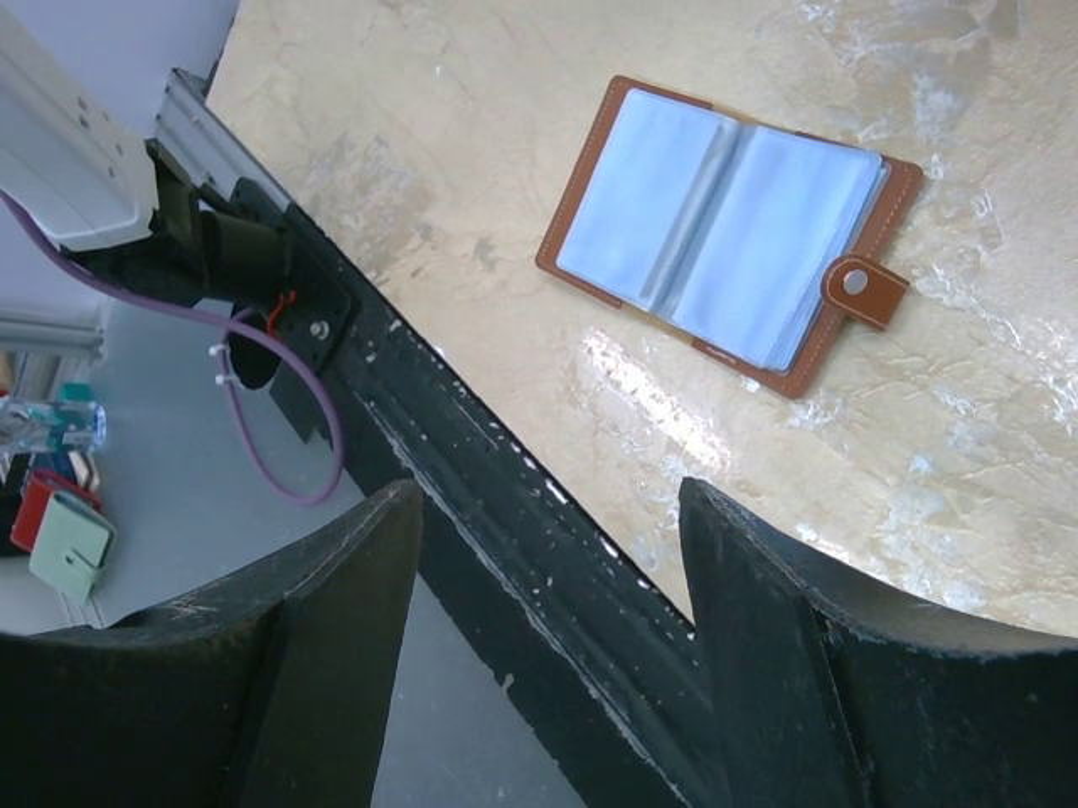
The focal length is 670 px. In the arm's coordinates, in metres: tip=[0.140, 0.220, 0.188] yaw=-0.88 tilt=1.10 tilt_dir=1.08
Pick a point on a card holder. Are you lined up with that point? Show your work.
Card holder: at (863, 290)
Spot straight below the gripper: (788, 484)
Offset right in the picture ≈ 0.040 m
Offset up in the picture ≈ 0.073 m
Picture right, in the arm's axes = (cos(yaw), sin(yaw)) = (cos(-0.88), sin(-0.88)) = (0.637, -0.771)
Picture up, in the arm's axes = (-sin(yaw), cos(yaw)) = (0.771, 0.637)
Move = offset right * picture right + offset up * picture up = 0.040 * (0.637, -0.771) + 0.073 * (0.771, 0.637) = (0.082, 0.016) m
Goal = tip + move = (0.140, 0.220) + (0.082, 0.016) = (0.222, 0.236) m
Length of the move = sqrt(0.082^2 + 0.016^2) = 0.084 m
Lined up (within 0.02 m)? 0.084 >= 0.02, so no
